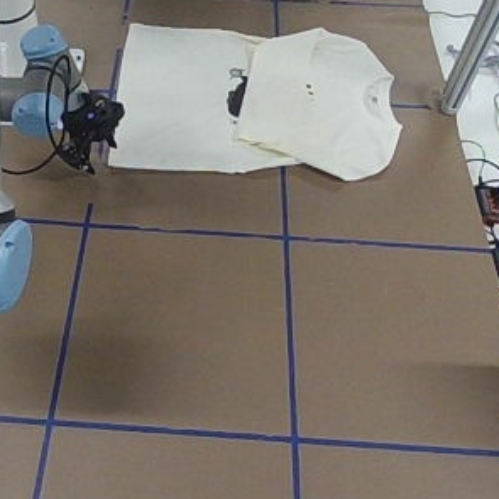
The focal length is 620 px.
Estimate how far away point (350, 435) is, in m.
1.013
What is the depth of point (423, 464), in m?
0.987
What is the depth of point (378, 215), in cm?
127.7
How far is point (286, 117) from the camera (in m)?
1.441
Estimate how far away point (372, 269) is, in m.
1.198
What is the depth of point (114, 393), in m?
1.056
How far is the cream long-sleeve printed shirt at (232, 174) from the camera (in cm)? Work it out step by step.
Physical size ≈ 51.1 cm
Opposite edges: (112, 166), (352, 181)
Size in pixels = √((352 - 112)² + (181 - 166)²) = 240 px
Depth = focal length × physical size / size in pixels = 620 × 51.1 / 240 = 132.0 cm
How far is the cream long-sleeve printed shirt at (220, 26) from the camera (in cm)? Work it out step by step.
Physical size ≈ 52.0 cm
Opposite edges: (119, 24), (322, 27)
Size in pixels = √((322 - 119)² + (27 - 24)²) = 203 px
Depth = focal length × physical size / size in pixels = 620 × 52.0 / 203 = 158.8 cm
